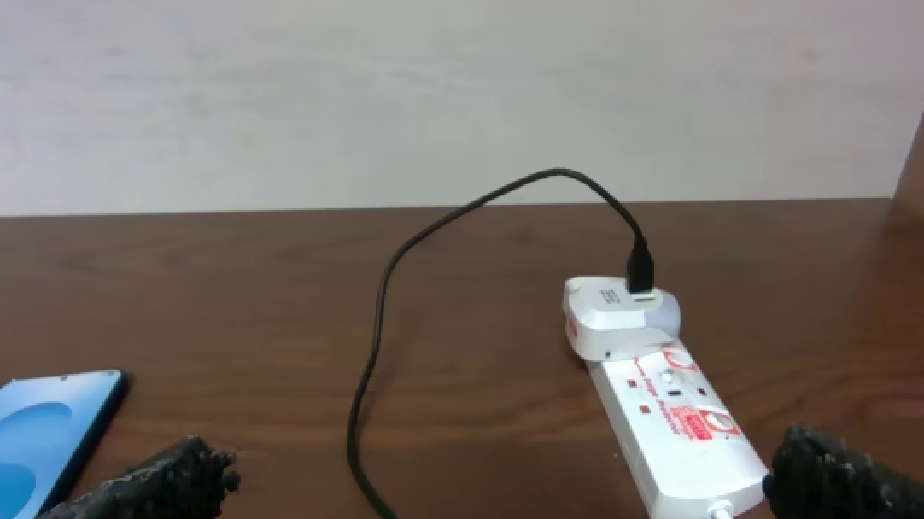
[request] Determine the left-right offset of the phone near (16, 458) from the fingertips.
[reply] 25.1 centimetres left, more or less.
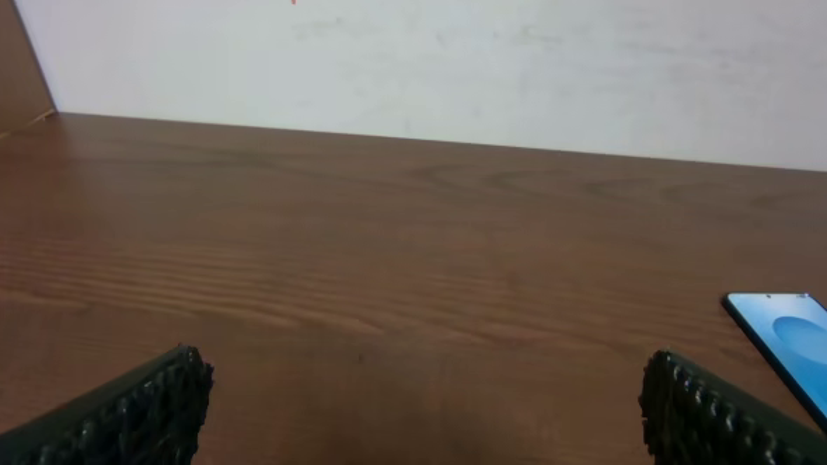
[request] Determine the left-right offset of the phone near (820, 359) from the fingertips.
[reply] 27.0 centimetres right, more or less.
